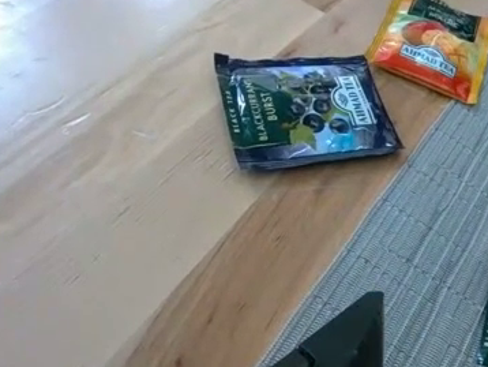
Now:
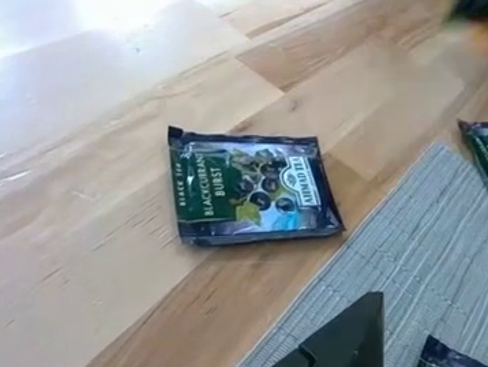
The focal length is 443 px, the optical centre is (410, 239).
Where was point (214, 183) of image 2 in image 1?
[265, 108]
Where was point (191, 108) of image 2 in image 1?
[232, 37]
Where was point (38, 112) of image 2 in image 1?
[87, 55]
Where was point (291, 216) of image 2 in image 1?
[346, 136]
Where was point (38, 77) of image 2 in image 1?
[82, 19]
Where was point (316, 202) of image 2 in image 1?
[371, 121]
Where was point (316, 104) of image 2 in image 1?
[359, 21]
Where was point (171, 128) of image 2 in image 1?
[217, 56]
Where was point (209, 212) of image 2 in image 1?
[263, 137]
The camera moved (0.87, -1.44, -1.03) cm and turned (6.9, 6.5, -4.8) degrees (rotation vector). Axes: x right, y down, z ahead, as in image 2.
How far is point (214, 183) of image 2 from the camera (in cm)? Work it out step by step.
Same point in image 1: (265, 108)
Lens distortion: small
With the camera's turn undone = (265, 108) rotated by (-6.9, -6.5, 4.8) degrees = (222, 146)
Parallax in y = 146 − 183 = -37 px
Pixels from centre = 146 − 239 = -93 px
Depth = (focal length × move down − pixels from centre × move ahead) ÷ parallax = (443 × (-1.44) − (-93) × (-1.03)) ÷ (-37) = (-637.92 − 95.79) ÷ (-37) = -733.71 ÷ (-37) = 19.8 cm
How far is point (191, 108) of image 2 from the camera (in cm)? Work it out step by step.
Same point in image 1: (232, 37)
Lens distortion: small
With the camera's turn undone = (232, 37) rotated by (-6.9, -6.5, 4.8) degrees = (197, 74)
Parallax in y = 74 − 108 = -34 px
Pixels from centre = 74 − 239 = -165 px
Depth = (focal length × move down − pixels from centre × move ahead) ÷ parallax = (443 × (-1.44) − (-165) × (-1.03)) ÷ (-34) = (-637.92 − 169.95) ÷ (-34) = -807.87 ÷ (-34) = 23.8 cm
